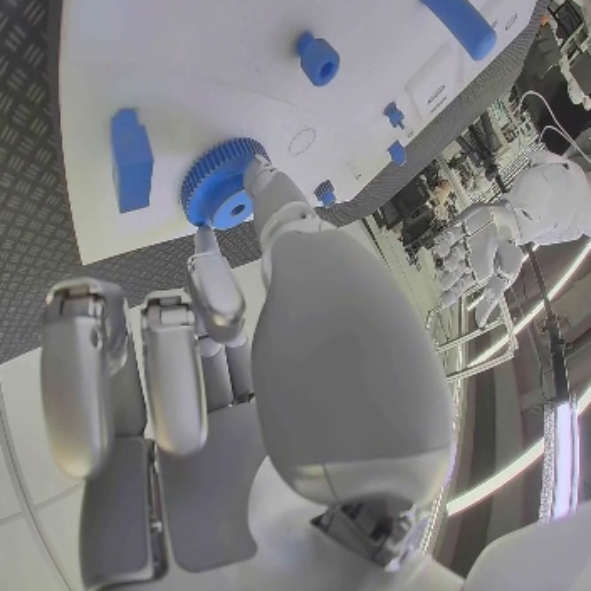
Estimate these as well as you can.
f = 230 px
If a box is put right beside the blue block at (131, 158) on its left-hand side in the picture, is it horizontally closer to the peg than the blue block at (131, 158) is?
no
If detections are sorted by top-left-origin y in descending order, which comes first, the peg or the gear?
the gear
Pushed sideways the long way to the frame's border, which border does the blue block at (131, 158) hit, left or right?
right
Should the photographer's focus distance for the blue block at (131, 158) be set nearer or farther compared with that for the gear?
nearer
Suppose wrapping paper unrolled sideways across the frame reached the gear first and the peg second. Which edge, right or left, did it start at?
left
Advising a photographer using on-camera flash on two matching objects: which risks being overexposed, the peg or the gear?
the peg
